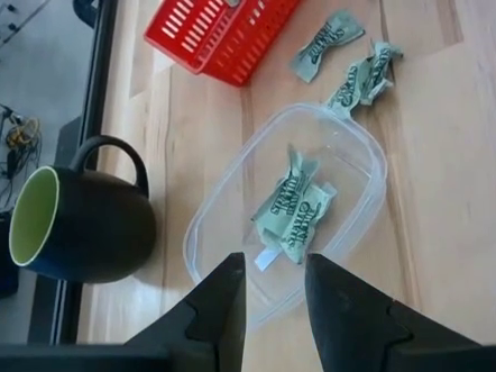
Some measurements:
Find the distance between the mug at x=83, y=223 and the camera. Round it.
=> Roughly 0.29 metres from the viewpoint.
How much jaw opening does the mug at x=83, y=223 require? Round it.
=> My estimate is 0.12 metres.
